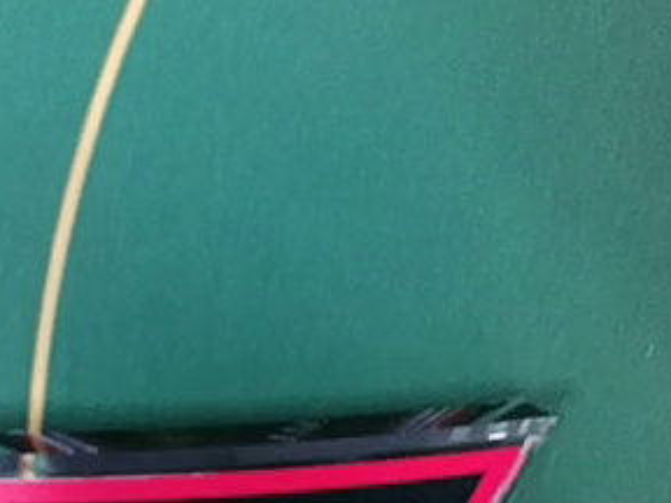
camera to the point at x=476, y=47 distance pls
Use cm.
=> 9.2 cm
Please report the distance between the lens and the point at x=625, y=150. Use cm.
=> 9.6 cm
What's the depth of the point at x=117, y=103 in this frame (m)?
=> 0.086 m
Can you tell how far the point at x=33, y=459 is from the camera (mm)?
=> 79 mm
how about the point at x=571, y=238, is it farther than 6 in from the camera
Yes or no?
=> no
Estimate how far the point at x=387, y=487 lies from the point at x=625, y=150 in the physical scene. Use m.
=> 0.051 m
